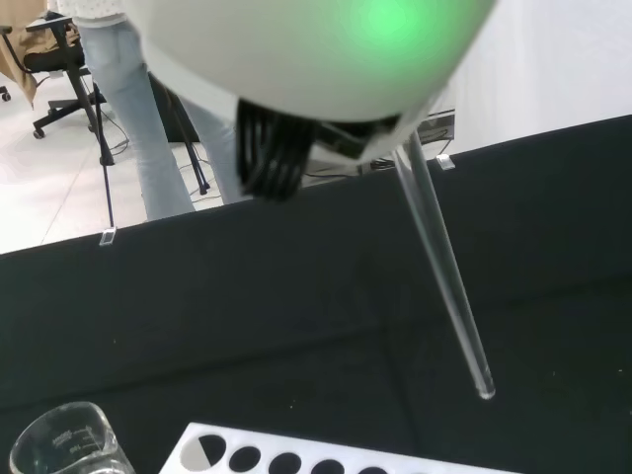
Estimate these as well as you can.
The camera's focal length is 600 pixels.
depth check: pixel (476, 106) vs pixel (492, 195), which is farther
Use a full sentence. Of pixel (476, 106) and pixel (492, 195), the more remote from the camera is pixel (476, 106).
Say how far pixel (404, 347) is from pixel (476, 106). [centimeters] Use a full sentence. In the real scene, pixel (404, 347) and pixel (476, 106) are separated by 105.3 cm, point to point.
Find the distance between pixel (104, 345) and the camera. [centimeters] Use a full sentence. Pixel (104, 345) lies at roughly 66.8 cm from the camera.
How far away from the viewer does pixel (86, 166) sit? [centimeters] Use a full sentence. The camera is separated from pixel (86, 166) by 320.4 cm.
